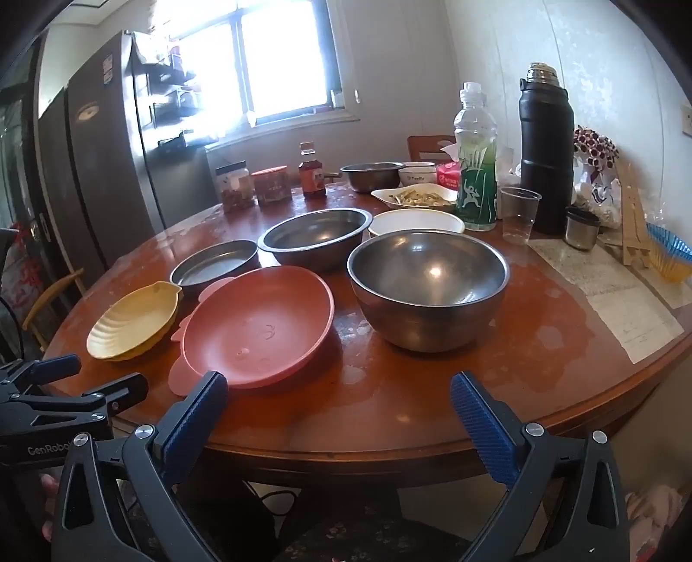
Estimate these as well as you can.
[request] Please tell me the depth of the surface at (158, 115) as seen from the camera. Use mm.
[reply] 793 millimeters.
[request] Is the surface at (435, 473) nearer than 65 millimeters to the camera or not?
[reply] No.
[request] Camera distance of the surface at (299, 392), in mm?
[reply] 176 millimeters.
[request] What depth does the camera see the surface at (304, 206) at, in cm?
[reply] 59.8 centimeters.
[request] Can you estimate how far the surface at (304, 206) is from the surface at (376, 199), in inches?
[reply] 6.5 inches.
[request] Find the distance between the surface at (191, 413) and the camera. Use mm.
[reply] 75 millimeters.
